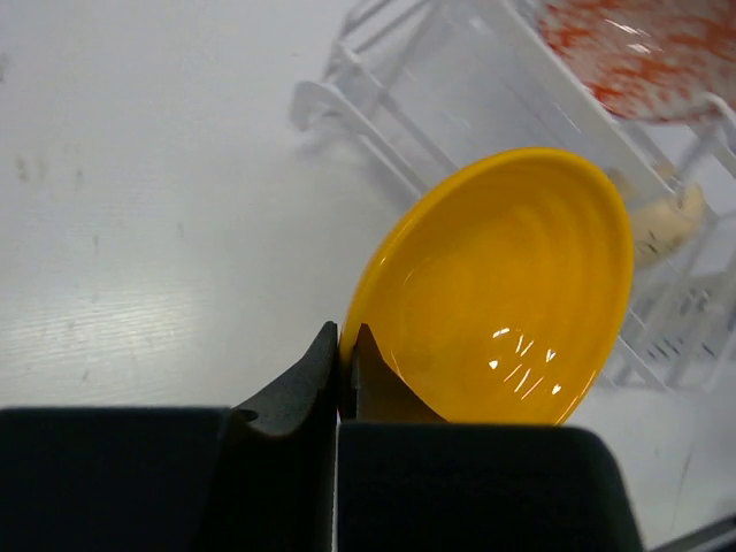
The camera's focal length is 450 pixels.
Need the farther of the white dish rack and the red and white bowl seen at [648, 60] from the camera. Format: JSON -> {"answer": "white dish rack"}
